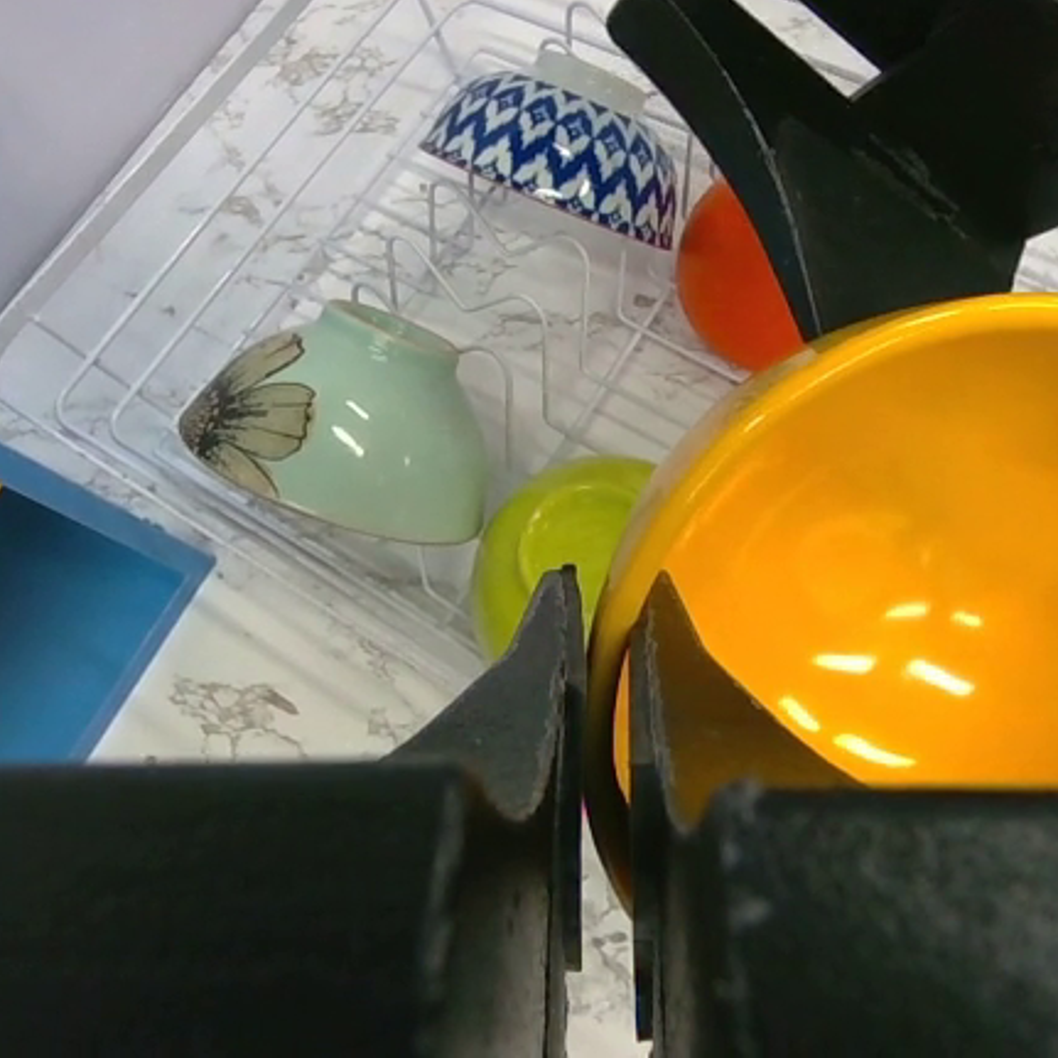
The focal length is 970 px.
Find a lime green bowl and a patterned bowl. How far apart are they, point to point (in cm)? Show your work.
Lime green bowl: at (565, 519), depth ≈ 34.9 cm
Patterned bowl: at (553, 131), depth ≈ 36.4 cm
Gap across the image ≈ 14.6 cm
Depth gap = 36.4 − 34.9 = 1.5 cm
Distance = √(gap across the image² + depth gap²) = √(14.6² + 1.5²) = 14.7 cm
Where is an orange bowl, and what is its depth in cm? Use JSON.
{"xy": [963, 541], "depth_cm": 17.2}
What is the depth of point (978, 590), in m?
0.175
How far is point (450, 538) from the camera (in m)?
0.352
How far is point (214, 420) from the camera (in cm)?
32.9
